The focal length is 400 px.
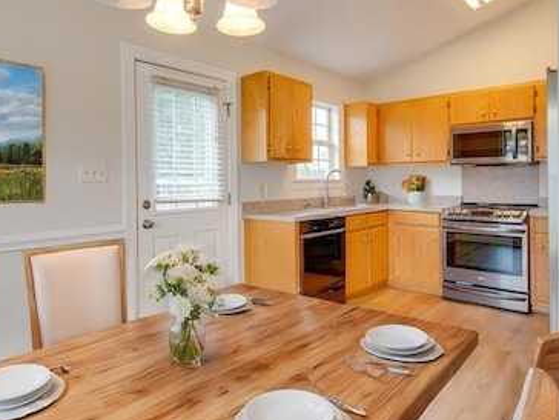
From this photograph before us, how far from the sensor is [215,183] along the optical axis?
3500mm

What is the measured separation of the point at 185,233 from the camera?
3.25 metres

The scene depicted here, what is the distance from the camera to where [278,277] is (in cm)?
352

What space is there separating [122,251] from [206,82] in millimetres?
1938

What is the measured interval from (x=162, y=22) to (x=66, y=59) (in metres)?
1.38

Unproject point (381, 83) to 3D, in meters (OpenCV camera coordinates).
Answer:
(1.32, -1.63, 4.98)

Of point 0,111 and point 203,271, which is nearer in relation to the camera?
point 203,271

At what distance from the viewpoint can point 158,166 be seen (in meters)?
3.06

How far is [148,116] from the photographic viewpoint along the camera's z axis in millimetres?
2955

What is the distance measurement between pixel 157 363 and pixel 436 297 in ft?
11.8

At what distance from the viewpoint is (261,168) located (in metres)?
3.90

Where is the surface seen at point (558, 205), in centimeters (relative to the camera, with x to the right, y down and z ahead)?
(150, -3, 206)

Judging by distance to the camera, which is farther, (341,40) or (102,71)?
(341,40)

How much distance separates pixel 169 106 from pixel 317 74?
1985 mm

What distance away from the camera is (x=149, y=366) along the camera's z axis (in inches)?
47.8

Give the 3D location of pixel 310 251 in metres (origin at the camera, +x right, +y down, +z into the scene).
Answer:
(0.29, 0.35, 3.51)

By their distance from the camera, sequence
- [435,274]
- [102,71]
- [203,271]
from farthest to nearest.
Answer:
1. [435,274]
2. [102,71]
3. [203,271]

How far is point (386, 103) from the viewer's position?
4.78 metres

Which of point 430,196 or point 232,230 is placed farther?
point 430,196

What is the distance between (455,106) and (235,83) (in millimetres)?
2381

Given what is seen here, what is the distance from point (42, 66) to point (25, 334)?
5.11 ft

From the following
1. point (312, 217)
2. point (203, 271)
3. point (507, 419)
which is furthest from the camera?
point (312, 217)

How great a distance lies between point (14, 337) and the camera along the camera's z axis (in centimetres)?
242
